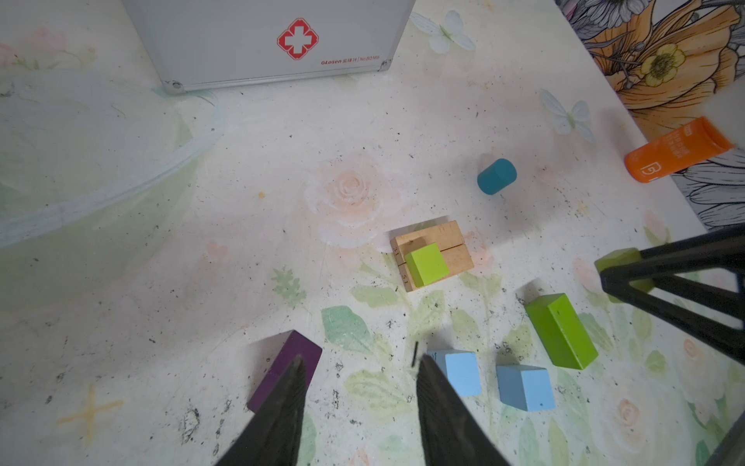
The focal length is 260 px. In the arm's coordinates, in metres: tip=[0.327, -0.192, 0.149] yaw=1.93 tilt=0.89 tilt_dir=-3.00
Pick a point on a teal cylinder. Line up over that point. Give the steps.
Teal cylinder: at (497, 176)
Where the gripper would land: (319, 358)
Gap right in the picture ≈ 0.187 m
Gap up in the picture ≈ 0.171 m
Picture right, in the arm's axes = (cos(yaw), sin(yaw)) = (cos(1.93), sin(1.93)) = (-0.352, 0.936)
Picture up, in the arm's axes = (-sin(yaw), cos(yaw)) = (-0.936, -0.352)
Move = gap right × picture right + gap up × picture up = 0.187 × (-0.352, 0.936) + 0.171 × (-0.936, -0.352) = (-0.226, 0.115) m
New position = tip + move = (0.327, -0.192) + (-0.226, 0.115) = (0.101, -0.077) m
Length of the move = √((-0.226)² + 0.115²) = 0.254 m
Lined up already (within 0.02 m)? 0.254 ≥ 0.02, so no
